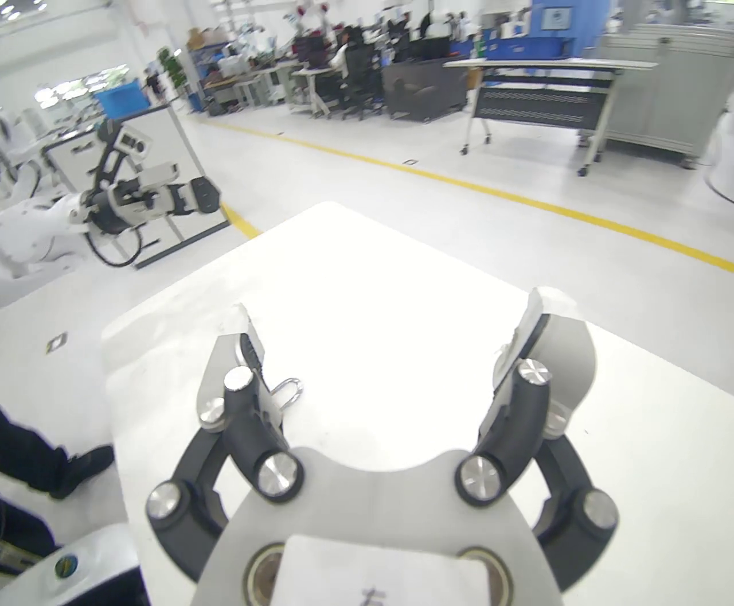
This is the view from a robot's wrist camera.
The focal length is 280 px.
Of the two, the surface at <491, 196> and the surface at <177, 51>, the one nearest the camera is the surface at <491, 196>.
Of the two, the surface at <131, 62> and the surface at <147, 467>, the one nearest the camera is the surface at <147, 467>.
Of the two, the surface at <563, 152> and the surface at <408, 208>, the one nearest the camera is the surface at <408, 208>.
The depth of the surface at <481, 217> is 1.86m.
Going straight from the surface at <408, 208> to the surface at <563, 152> covers 1.64m.
